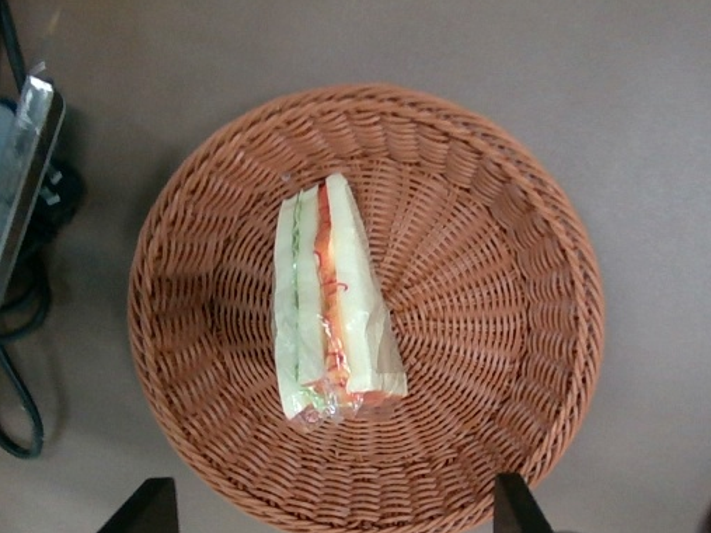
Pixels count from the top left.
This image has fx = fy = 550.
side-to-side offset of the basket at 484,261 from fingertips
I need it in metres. right by 0.064 metres
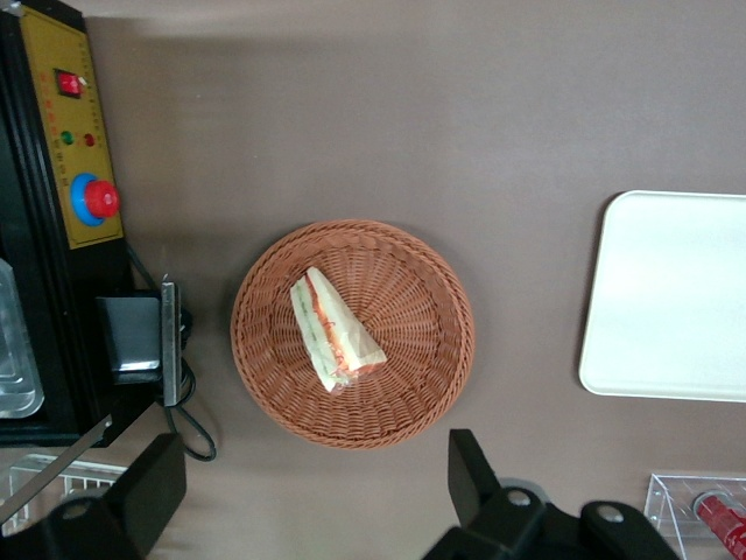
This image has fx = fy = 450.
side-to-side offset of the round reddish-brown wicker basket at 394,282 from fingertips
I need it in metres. right by 0.037 metres
